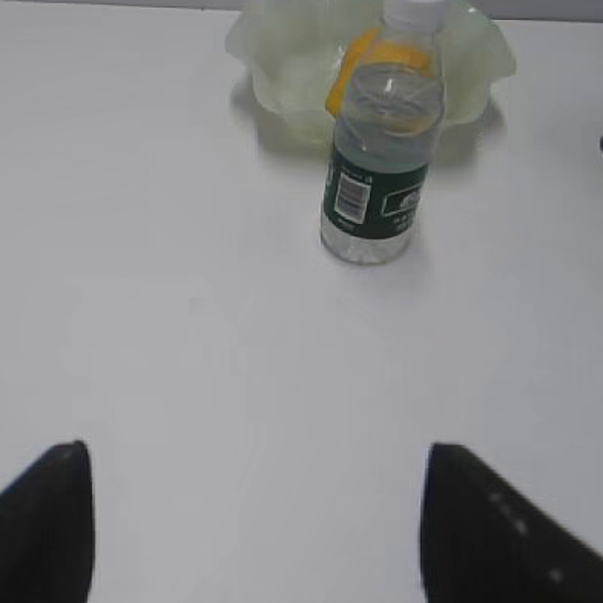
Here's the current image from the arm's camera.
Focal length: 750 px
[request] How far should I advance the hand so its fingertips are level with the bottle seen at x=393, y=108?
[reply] roughly 312 millimetres
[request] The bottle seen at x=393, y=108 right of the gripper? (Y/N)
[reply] Y
